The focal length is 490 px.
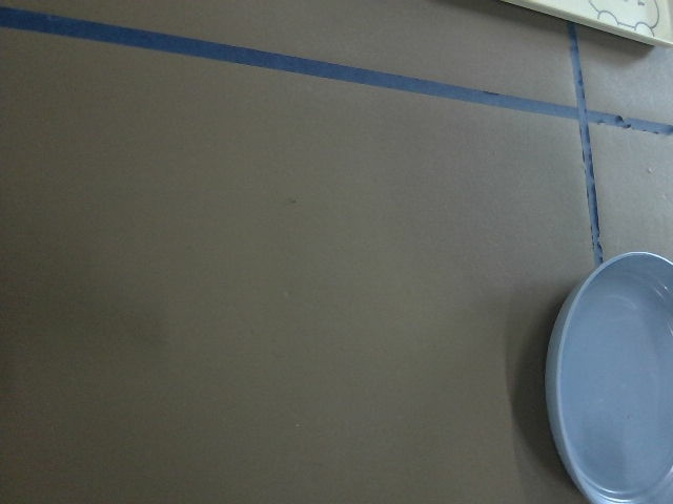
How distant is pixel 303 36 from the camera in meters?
0.296

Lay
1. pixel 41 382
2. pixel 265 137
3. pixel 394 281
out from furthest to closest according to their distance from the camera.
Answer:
pixel 394 281
pixel 265 137
pixel 41 382

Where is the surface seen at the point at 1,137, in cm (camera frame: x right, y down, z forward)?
(-15.4, -5.4, 22.4)

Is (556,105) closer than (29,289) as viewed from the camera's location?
No

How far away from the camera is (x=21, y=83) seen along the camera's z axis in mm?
230

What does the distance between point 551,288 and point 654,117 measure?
0.213m

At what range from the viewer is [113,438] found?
23.0 centimetres

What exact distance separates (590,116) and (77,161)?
1.246ft

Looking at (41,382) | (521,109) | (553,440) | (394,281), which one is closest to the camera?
(41,382)

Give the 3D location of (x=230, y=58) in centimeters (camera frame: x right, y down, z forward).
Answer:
(-6.0, -11.1, 27.5)

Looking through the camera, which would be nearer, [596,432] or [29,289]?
[29,289]

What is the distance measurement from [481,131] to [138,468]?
0.298m

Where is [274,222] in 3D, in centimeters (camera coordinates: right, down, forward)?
(-3.5, -1.9, 27.6)

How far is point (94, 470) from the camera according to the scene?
225 millimetres

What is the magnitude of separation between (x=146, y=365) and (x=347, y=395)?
11.1 centimetres

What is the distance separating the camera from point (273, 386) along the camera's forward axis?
0.265m

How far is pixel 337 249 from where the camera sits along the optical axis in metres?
0.290

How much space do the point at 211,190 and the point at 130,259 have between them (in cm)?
5.5

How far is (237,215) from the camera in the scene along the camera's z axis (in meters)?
0.267

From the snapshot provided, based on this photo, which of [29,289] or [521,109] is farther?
[521,109]

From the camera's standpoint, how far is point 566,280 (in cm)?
37.0

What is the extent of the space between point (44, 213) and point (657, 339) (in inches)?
17.51

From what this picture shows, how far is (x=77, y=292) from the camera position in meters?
0.230
